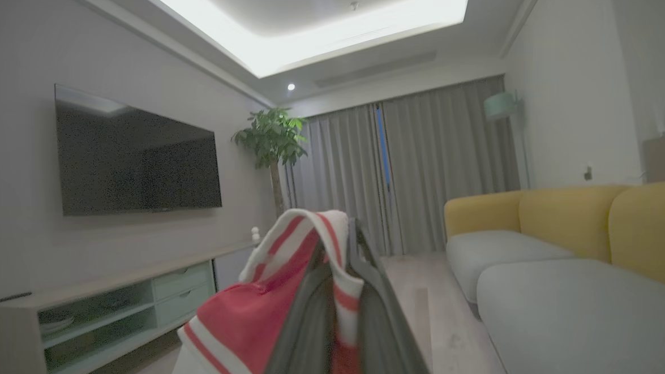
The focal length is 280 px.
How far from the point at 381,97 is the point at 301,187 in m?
1.60

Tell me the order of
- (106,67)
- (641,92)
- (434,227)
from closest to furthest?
(641,92) → (106,67) → (434,227)

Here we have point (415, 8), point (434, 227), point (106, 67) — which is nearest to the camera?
point (106, 67)

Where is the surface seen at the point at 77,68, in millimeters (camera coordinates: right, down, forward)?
(-1534, -717, 1688)

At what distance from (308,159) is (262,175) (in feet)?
2.43

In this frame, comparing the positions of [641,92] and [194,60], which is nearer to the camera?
[641,92]

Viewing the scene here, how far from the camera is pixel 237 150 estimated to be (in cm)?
303.4

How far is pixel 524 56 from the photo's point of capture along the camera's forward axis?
2.63 metres

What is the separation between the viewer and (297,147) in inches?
125.35

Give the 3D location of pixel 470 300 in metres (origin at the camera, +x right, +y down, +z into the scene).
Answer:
(0.786, 0.646, 1.506)

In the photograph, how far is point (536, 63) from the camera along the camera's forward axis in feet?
7.77

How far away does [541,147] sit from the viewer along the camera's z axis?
97.12 inches

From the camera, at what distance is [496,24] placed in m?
2.70

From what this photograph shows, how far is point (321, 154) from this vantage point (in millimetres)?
3858

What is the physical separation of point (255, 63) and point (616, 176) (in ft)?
10.37

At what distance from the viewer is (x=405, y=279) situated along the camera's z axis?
2.39m

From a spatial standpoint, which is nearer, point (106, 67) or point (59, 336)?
point (59, 336)

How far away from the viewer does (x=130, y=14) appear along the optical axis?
2.05 metres

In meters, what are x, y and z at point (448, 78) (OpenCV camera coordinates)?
(1.398, -1.301, 3.349)

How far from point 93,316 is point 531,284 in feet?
6.71

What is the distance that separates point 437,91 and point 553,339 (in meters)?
3.31

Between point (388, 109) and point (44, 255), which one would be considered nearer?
point (44, 255)

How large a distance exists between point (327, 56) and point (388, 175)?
61.21 inches
